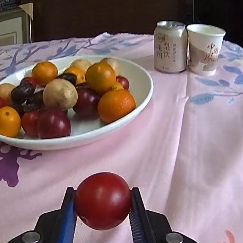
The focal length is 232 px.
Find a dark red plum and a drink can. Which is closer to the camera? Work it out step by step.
Dark red plum: pixel (102, 206), depth ~ 10.6 cm
Drink can: pixel (170, 47), depth ~ 38.3 cm
Depths: 10.6 < 38.3
Answer: dark red plum
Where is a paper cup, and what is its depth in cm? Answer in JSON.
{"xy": [206, 49], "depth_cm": 35.9}
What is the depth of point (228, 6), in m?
0.848
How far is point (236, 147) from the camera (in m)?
0.232
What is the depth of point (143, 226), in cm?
8.5
